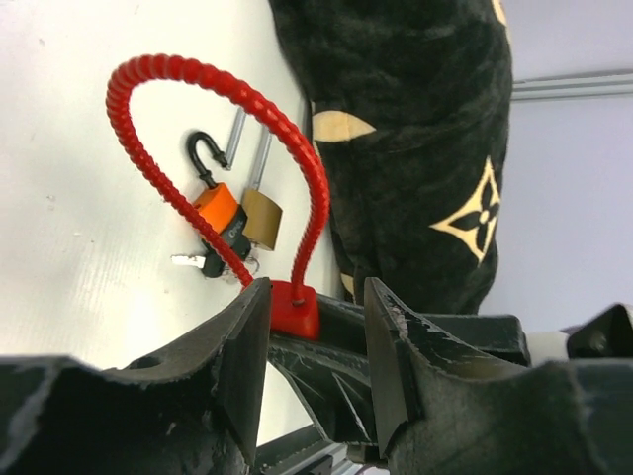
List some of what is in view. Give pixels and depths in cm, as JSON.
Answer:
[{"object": "orange padlock", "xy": [220, 213], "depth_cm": 30.5}, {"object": "brass padlock", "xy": [261, 218], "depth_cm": 36.5}]

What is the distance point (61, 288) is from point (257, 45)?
270 millimetres

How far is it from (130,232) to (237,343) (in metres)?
0.20

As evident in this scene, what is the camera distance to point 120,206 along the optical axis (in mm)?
248

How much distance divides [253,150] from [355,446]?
0.887ft

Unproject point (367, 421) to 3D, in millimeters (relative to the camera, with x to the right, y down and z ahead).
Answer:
(22, 90, 188)

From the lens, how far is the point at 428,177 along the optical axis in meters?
0.44

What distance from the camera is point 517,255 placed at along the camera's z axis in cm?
74.5

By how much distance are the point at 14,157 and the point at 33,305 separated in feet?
0.26

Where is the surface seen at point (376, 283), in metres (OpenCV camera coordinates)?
(0.019, 0.016, 0.135)

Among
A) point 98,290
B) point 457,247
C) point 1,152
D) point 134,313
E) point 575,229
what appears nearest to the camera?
point 1,152

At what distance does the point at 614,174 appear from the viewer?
0.71m

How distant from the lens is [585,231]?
2.319 feet

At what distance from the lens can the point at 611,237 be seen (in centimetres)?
68.7

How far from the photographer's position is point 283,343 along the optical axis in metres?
0.17

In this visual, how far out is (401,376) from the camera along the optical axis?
0.241 feet

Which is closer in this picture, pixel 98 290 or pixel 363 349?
pixel 363 349

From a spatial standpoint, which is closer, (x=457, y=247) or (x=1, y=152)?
(x=1, y=152)
